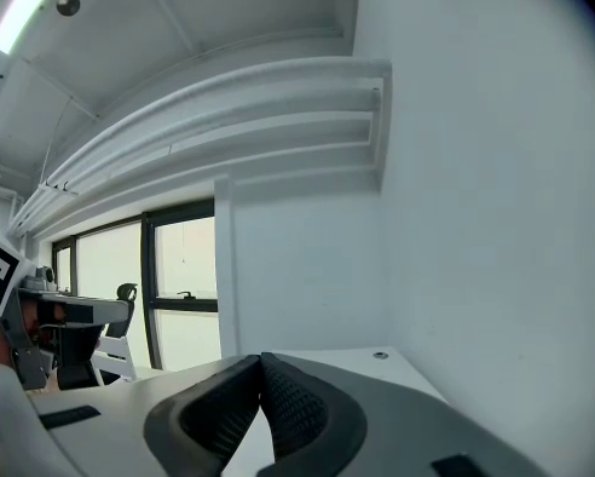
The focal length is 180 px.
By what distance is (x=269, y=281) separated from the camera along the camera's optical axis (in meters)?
1.048

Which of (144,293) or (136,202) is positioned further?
(144,293)

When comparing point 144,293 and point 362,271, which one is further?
point 144,293

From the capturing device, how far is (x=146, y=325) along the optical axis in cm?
120.8

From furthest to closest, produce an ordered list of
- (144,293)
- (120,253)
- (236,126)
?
(120,253) > (144,293) > (236,126)

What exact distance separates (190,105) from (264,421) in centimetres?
132.3

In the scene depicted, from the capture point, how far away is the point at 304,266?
1058 mm

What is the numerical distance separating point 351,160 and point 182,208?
136.8cm

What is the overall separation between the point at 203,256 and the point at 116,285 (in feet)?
3.865

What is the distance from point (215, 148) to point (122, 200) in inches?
38.01

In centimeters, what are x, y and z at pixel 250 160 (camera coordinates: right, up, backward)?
(-30.0, 53.6, -117.6)

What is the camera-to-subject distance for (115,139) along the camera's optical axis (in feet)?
2.328

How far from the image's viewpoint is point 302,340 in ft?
3.241

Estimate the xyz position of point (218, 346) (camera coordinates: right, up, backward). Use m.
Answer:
(-0.641, -0.901, -1.253)

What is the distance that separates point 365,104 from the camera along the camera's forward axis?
92.0cm

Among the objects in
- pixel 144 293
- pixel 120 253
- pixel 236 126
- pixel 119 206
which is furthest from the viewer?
pixel 120 253

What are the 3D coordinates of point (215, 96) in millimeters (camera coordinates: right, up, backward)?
(-361, 708, -726)

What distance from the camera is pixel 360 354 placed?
0.733m

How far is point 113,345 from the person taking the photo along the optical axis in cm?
53.3

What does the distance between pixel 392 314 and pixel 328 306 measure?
367 millimetres

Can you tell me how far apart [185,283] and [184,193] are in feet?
2.497

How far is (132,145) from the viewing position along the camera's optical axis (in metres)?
0.846

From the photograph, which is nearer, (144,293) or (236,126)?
(236,126)
